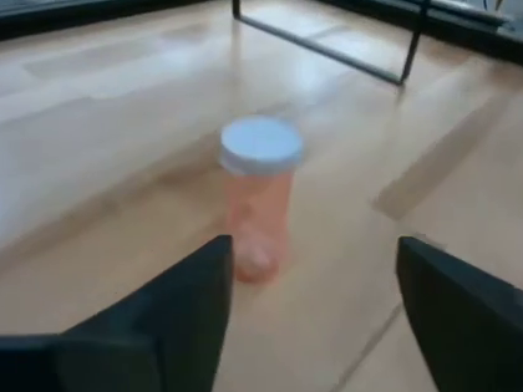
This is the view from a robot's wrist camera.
Find the gripper-frame vertical offset from the pointing axis to the white cap near (262, 142).
The TCP, moving up or down in the tool frame to center on the white cap near (262, 142), needs to go 2.4 cm up.
Robot, how far forward along the approach axis is the white cap near (262, 142) from your fingertips?
The axial distance from the jaws to the white cap near (262, 142) is 2.5 cm.
The white cap near (262, 142) sits on which side of the fingers, left or right?
The white cap near (262, 142) is positioned to the gripper's left.
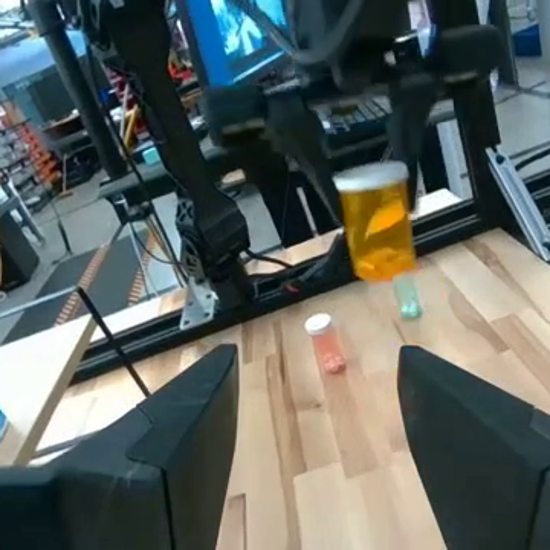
Robot, how far forward along the approach axis is the orange bottle near (376, 222) from your fingertips?
The axial distance from the jaws to the orange bottle near (376, 222) is 20.0 cm.
The orange bottle near (376, 222) sits on which side of the fingers, left or right?
The orange bottle near (376, 222) is positioned to the gripper's right.
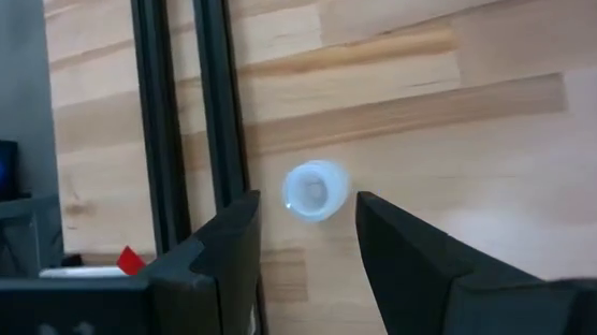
Robot, how far forward along the approach axis is the white bottle near (315, 189) from your fingertips?
The axial distance from the jaws to the white bottle near (315, 189) is 7.4 cm.
